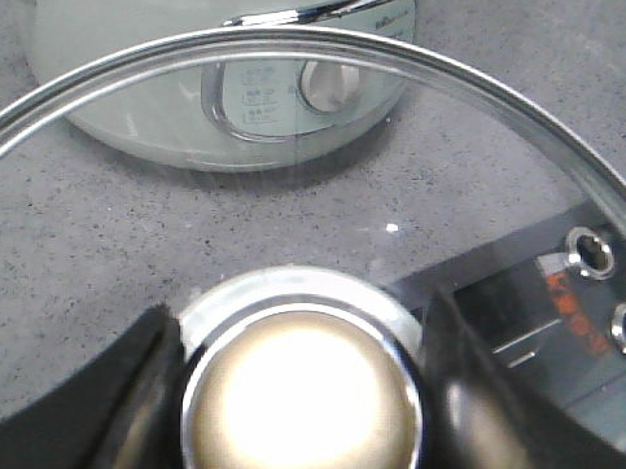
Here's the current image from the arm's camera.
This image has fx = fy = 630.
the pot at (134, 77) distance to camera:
6 in
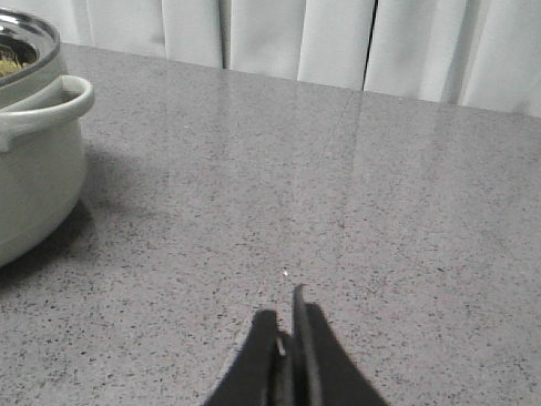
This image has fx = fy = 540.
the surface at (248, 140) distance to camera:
23 in
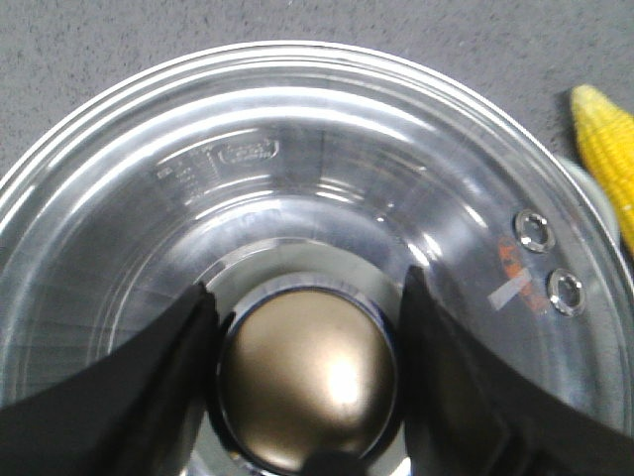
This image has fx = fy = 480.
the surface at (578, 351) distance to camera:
7 in
